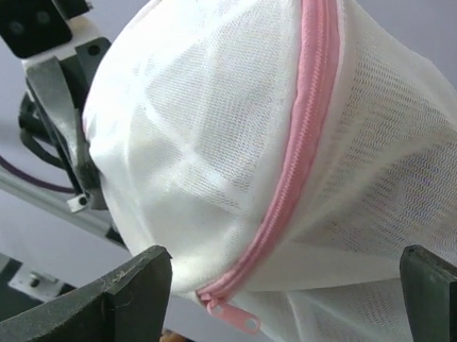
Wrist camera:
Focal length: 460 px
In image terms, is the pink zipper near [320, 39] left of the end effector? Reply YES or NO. NO.
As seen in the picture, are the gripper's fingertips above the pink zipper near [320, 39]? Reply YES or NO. NO.
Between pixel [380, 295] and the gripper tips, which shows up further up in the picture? The gripper tips.
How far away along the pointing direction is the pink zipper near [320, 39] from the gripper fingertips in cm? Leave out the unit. 4.0
